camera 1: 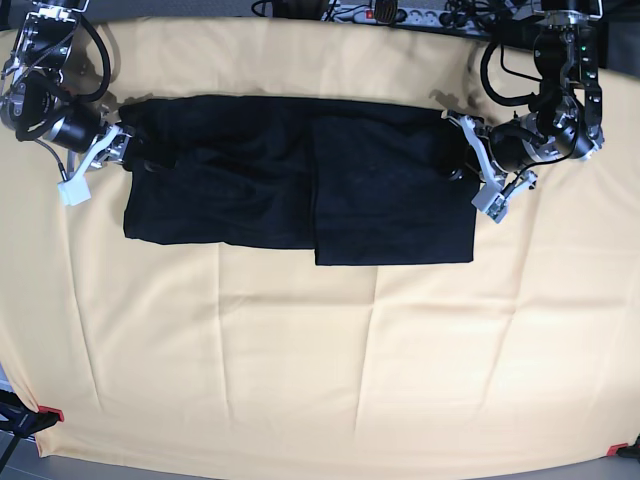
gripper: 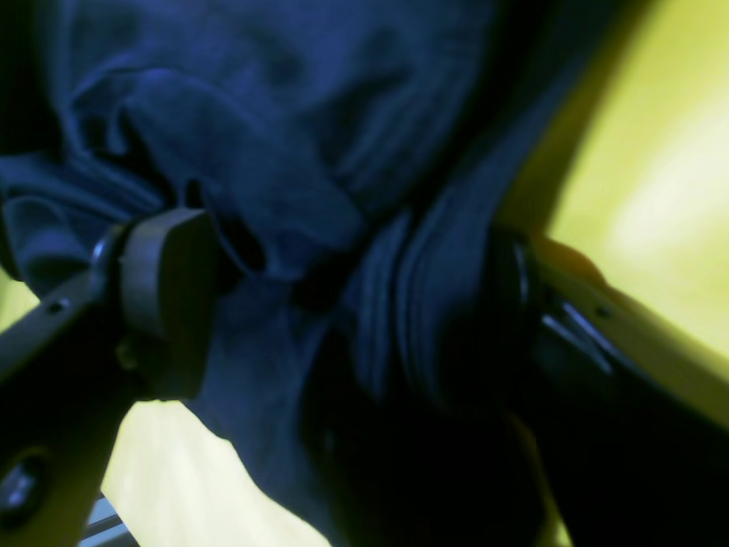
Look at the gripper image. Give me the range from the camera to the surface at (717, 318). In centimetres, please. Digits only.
8.1
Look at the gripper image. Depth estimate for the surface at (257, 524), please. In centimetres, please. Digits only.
15.1
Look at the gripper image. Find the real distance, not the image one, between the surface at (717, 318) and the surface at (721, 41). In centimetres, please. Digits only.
4.5
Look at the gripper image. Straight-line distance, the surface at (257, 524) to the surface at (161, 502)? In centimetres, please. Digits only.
6.0
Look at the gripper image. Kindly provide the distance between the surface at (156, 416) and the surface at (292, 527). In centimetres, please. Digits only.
7.7
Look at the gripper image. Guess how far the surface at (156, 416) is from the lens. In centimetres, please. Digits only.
18.1
